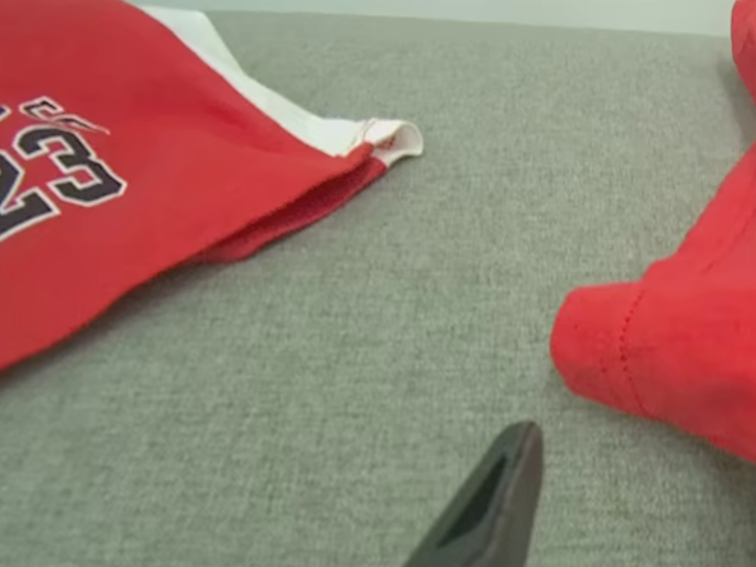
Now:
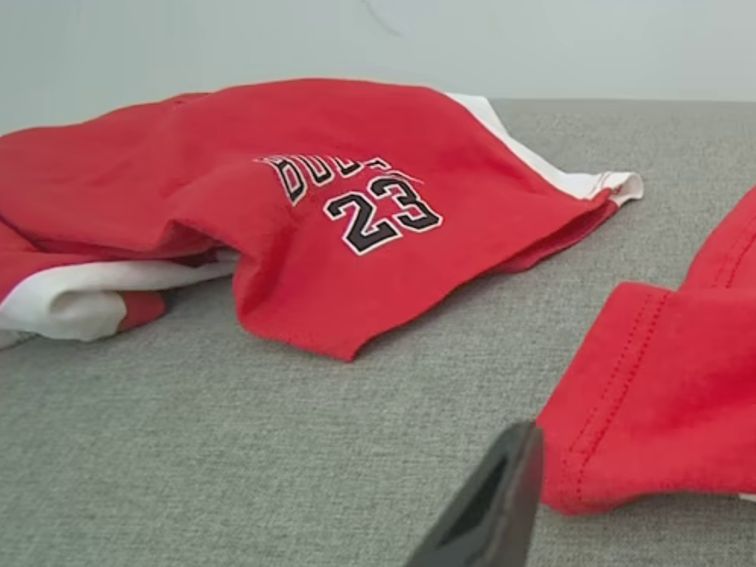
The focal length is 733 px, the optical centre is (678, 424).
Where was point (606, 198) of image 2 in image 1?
[367, 155]
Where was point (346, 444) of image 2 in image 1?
out of view
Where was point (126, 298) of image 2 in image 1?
out of view
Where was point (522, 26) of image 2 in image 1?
out of view
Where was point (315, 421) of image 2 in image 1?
out of view
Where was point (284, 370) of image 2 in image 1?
out of view
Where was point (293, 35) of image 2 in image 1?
out of view
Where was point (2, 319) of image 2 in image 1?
out of view
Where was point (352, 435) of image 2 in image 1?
out of view
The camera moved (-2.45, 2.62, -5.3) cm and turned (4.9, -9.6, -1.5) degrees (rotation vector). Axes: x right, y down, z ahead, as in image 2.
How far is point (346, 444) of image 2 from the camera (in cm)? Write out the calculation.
Same point in image 1: out of view, so can't triangulate
Estimated depth: about 20.4 cm
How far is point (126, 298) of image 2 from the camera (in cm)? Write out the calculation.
Same point in image 1: out of view, so can't triangulate
Estimated depth: about 24.0 cm
